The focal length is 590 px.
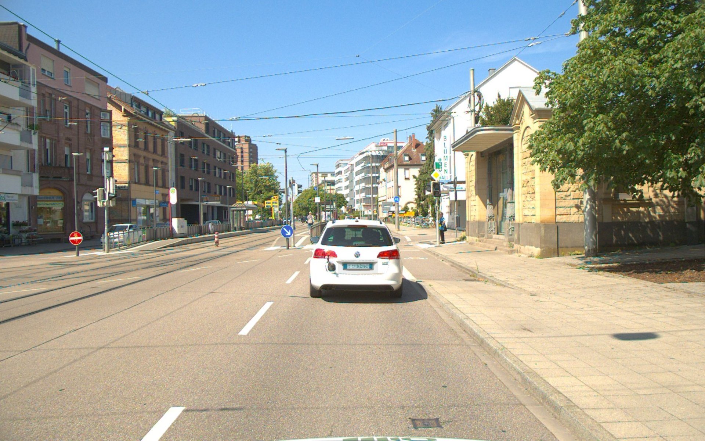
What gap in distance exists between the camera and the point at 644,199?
19312mm

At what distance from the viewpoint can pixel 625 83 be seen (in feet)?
39.4

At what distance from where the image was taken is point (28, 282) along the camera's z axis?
16.0m

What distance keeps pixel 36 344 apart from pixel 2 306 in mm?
4521

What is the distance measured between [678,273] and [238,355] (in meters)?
10.3

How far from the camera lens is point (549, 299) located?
10.3m

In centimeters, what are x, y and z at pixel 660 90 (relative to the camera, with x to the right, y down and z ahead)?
(592, -236, 1163)

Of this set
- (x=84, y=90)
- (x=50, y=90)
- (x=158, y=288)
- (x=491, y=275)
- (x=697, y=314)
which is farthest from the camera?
(x=84, y=90)

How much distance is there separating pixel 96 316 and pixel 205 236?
35796 mm

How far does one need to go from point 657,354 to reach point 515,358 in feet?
4.65

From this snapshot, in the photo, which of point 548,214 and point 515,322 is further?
point 548,214

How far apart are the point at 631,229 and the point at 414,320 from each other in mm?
13122

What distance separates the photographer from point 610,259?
1637 cm

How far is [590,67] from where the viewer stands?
38.8 feet

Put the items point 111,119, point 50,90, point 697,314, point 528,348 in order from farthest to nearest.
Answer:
point 111,119 > point 50,90 > point 697,314 > point 528,348

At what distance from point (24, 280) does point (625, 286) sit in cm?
1538

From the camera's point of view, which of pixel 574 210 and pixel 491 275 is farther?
pixel 574 210

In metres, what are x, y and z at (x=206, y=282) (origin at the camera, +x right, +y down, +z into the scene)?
(-3.68, 1.51, 14.33)

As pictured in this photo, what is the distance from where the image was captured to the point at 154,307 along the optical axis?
1054 cm

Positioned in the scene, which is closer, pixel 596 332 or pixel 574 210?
pixel 596 332

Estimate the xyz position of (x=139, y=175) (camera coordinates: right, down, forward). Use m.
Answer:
(-23.94, -4.36, 64.93)

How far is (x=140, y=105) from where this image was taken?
66213 mm

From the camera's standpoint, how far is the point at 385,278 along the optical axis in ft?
33.0
